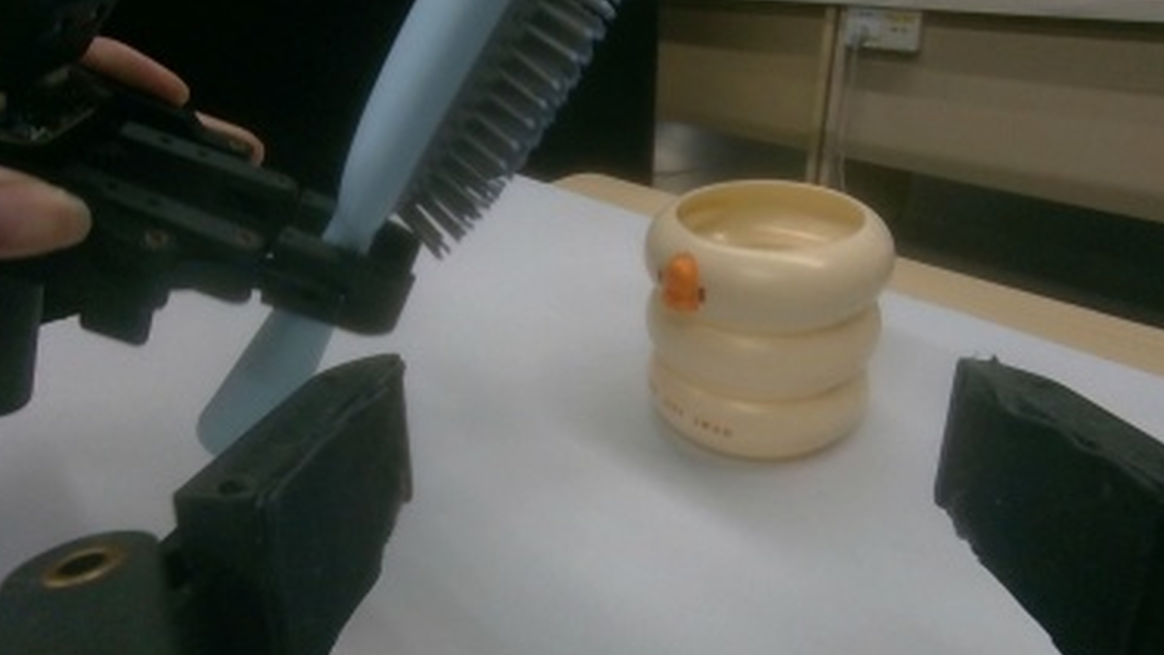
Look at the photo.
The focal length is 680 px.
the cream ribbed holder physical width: 9.6 cm.
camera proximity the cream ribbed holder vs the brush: The brush.
